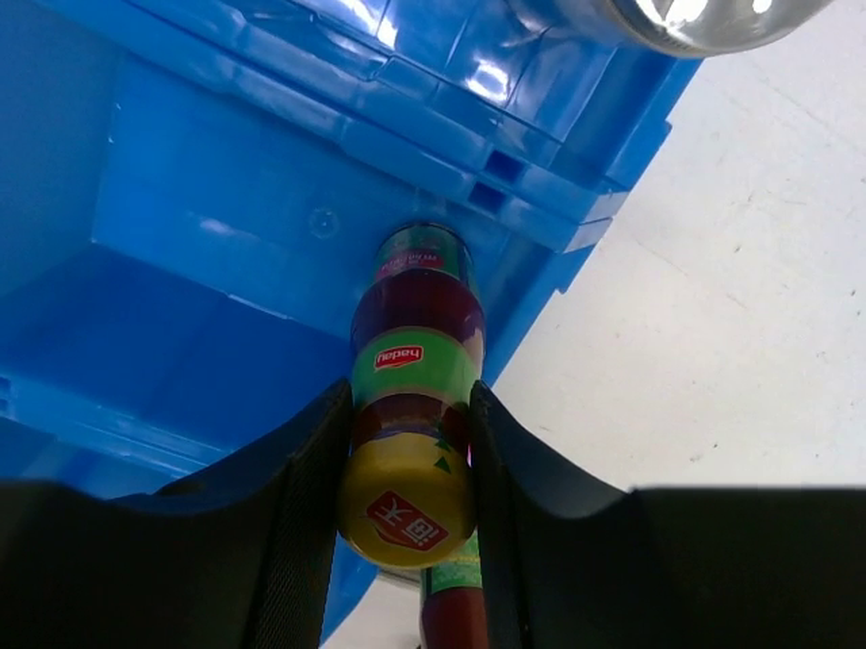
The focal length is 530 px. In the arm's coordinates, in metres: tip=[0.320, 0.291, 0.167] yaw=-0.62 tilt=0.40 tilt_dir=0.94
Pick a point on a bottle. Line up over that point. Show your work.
Bottle: pixel (403, 503)
Spot straight below the gripper: (410, 391)
Error right in the picture ~ 0.000 m
Error up in the picture ~ -0.006 m
Picture right, in the arm's axes = (cos(yaw), sin(yaw)) = (cos(-0.62), sin(-0.62)) = (0.814, -0.581)
Picture up, in the arm's axes = (-sin(yaw), cos(yaw)) = (0.581, 0.814)
Move = error right * picture right + error up * picture up = 0.000 * (0.814, -0.581) + (-0.006) * (0.581, 0.814) = (-0.003, -0.005) m
Target = tip + move = (0.320, 0.291) + (-0.003, -0.005) = (0.317, 0.286) m
Length of the move = sqrt((-0.003)**2 + (-0.005)**2) = 0.006 m
Lined up before moving (within 0.02 m)? 0.006 < 0.02, so yes
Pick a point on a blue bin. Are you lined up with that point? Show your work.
Blue bin: pixel (211, 158)
Spot straight below the gripper: (410, 391)
Error right in the picture ~ -0.104 m
Error up in the picture ~ 0.037 m
Picture right, in the arm's axes = (cos(yaw), sin(yaw)) = (cos(-0.62), sin(-0.62)) = (0.814, -0.581)
Picture up, in the arm's axes = (-sin(yaw), cos(yaw)) = (0.581, 0.814)
Move = error right * picture right + error up * picture up = -0.104 * (0.814, -0.581) + 0.037 * (0.581, 0.814) = (-0.063, 0.091) m
Target = tip + move = (0.320, 0.291) + (-0.063, 0.091) = (0.257, 0.382) m
Length of the move = sqrt((-0.063)**2 + 0.091**2) = 0.111 m
Lined up (within 0.02 m)? 0.111 >= 0.02, so no
